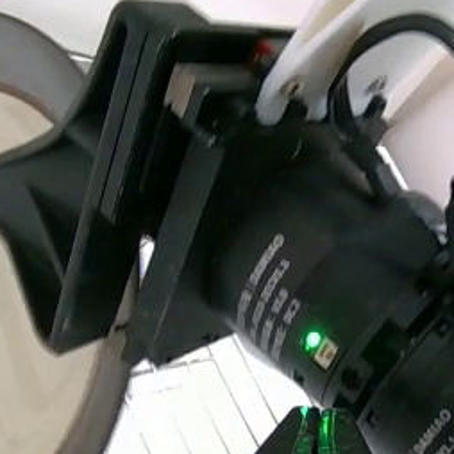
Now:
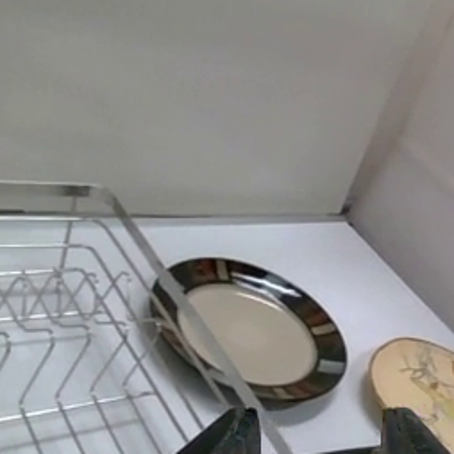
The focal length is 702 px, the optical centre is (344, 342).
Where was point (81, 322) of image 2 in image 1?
hidden
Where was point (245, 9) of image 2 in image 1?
out of view
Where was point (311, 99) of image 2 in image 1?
hidden
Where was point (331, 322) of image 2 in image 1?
hidden
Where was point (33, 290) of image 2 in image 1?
hidden
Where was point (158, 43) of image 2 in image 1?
out of view
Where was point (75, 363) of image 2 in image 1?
hidden
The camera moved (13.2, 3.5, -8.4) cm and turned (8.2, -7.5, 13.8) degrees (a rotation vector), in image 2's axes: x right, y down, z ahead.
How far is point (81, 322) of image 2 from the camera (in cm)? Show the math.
Same point in image 1: hidden, so can't triangulate
Estimated depth ~ 67.0 cm
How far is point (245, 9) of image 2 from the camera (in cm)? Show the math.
Same point in image 1: out of view, so can't triangulate
Estimated depth ~ 77.9 cm
